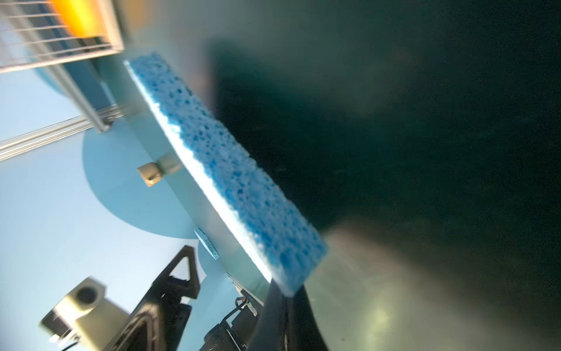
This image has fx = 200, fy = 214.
- How far does point (x=135, y=145) sit from point (x=260, y=93), in cm? No need to be exact.
- 88 centimetres
- How distant is point (x=380, y=135) from point (x=322, y=169), in cm? No need to be exact.
- 3 centimetres
- Tell me how far it is between point (x=103, y=229) and point (x=52, y=176). [cm] No need to be exact.
- 22 centimetres
